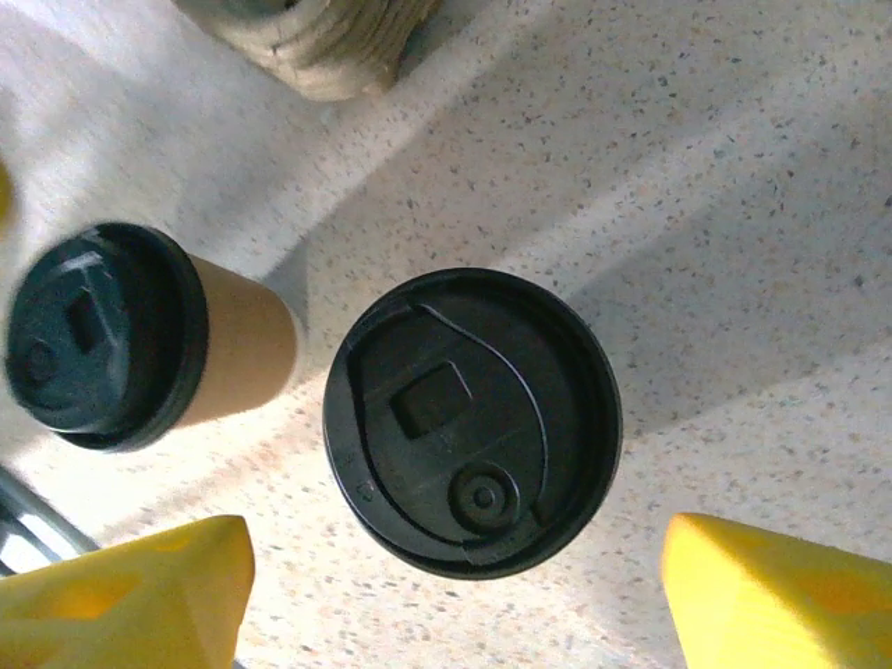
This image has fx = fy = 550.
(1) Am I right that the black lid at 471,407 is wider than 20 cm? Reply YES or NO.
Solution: NO
